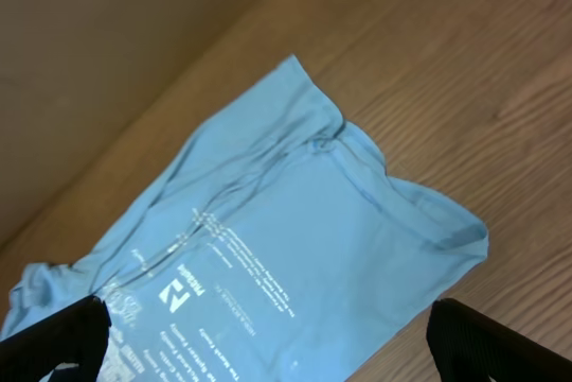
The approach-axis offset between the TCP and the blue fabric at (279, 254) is 0.334 m.
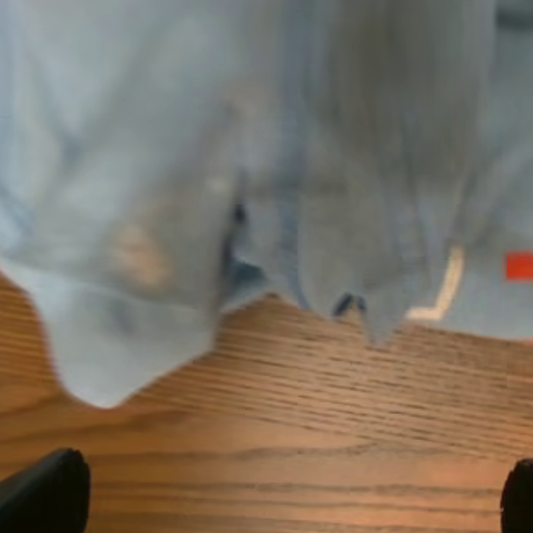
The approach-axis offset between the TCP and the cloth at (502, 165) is 0.075 m.
